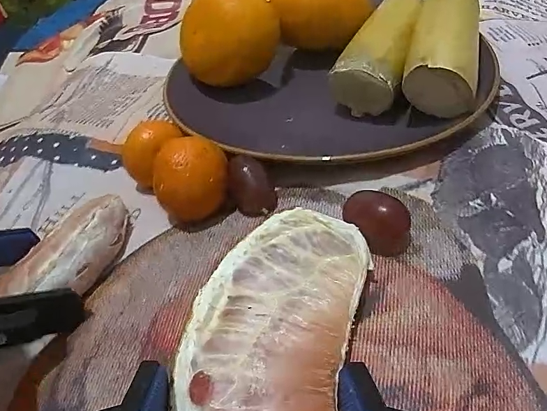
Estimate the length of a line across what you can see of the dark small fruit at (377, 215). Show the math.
Real size ~ 2.8 cm
Endpoints: (357, 192), (406, 249)
Size in the image = sqrt((406 - 357)**2 + (249 - 192)**2) = 75 px
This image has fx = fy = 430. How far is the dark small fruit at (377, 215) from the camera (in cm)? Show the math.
Depth = focal length * real size / size in the image = 430 * 2.8 / 75 = 16.1 cm
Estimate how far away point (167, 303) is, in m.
0.164
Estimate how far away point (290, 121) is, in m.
0.215
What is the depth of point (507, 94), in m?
0.189
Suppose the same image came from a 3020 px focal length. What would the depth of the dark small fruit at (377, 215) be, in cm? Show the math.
Depth = focal length * real size / size in the image = 3020 * 2.8 / 75 = 112.7 cm
